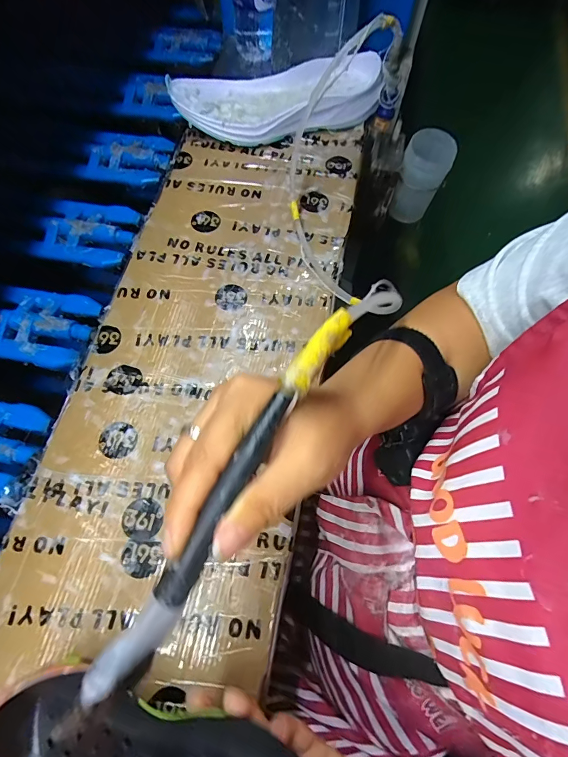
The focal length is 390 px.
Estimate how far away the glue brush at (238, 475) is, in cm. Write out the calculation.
Edges: (384, 279), (82, 708)
True size across the view ~ 23.1 cm
Apparent size = sqrt((384 - 82)**2 + (708 - 279)**2) = 525 px
Distance from the camera = focal length * true size / apparent size = 390 * 23.1 / 525 = 17.2 cm
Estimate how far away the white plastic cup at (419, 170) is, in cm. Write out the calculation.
Edges: (439, 128), (403, 224)
True size across the view ~ 16.8 cm
Apparent size = sqrt((439 - 403)**2 + (224 - 128)**2) = 103 px
Distance from the camera = focal length * true size / apparent size = 390 * 16.8 / 103 = 63.6 cm
